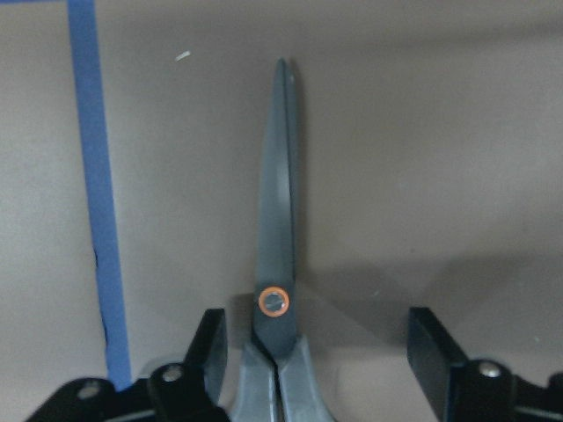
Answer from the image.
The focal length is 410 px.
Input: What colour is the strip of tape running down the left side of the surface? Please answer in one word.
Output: Blue
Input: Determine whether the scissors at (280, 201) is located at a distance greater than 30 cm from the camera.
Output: No.
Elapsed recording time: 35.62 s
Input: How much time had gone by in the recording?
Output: 35.62 seconds
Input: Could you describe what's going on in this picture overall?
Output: A closed pair of scissors lies on a plain greyish surface, with its blades pointing towards the top of the picture. Strips of tape mark the surface on the left and in the top left corner. Two dark gripper fingers reach in from the bottom, one on either side of the picture.
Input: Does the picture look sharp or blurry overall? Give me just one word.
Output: Blurry
